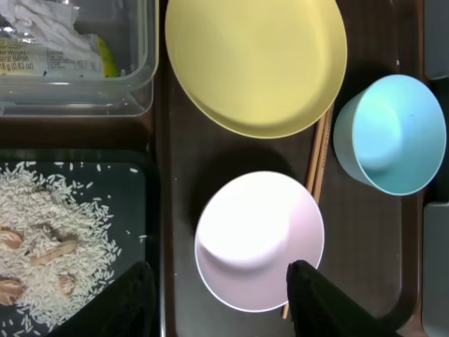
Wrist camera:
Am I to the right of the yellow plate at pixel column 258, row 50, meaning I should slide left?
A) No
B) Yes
A)

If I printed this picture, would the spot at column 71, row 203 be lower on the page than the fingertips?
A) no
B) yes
A)

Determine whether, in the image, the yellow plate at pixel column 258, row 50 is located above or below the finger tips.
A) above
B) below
A)

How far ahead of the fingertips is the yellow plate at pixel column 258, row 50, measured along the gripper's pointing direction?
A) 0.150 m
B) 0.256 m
B)

